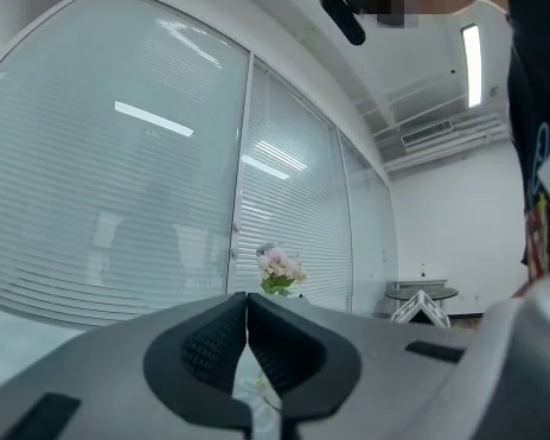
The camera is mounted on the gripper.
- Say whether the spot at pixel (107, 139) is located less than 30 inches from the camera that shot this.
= Yep
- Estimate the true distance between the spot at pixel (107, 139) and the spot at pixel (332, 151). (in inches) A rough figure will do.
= 60
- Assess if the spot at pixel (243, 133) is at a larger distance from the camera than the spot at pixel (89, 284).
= Yep
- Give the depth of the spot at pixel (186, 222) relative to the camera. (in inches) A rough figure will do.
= 21
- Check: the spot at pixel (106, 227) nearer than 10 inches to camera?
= Nope
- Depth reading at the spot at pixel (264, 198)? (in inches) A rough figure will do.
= 32
